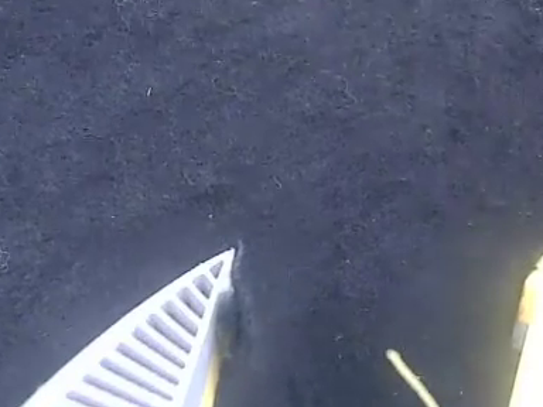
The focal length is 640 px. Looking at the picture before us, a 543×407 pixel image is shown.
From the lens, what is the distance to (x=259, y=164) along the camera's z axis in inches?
8.74

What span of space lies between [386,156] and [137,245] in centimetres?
9.2

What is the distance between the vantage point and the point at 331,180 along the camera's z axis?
0.226 metres

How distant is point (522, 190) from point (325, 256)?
8.0 centimetres

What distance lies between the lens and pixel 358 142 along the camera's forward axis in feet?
0.754

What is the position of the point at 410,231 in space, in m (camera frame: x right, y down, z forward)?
(0.050, 0.010, 0.227)

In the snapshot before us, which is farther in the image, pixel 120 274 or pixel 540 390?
pixel 120 274

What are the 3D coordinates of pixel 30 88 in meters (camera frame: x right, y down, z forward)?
(-0.078, -0.038, 0.215)

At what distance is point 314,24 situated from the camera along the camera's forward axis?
0.235 meters

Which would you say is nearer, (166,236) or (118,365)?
(118,365)

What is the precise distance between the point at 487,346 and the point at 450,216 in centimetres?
4.7

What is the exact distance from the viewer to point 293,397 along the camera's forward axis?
0.211 metres

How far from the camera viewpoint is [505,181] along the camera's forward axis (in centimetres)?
23.5

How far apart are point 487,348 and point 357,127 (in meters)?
0.090

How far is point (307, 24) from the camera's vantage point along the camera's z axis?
0.769 ft

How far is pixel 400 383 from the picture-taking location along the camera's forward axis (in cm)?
21.7

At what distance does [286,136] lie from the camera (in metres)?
0.226

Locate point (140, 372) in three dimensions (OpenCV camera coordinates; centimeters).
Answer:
(-2.0, 2.6, 10.2)

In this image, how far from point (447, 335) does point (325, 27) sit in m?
0.119

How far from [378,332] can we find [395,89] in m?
0.089

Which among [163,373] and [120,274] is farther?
[120,274]
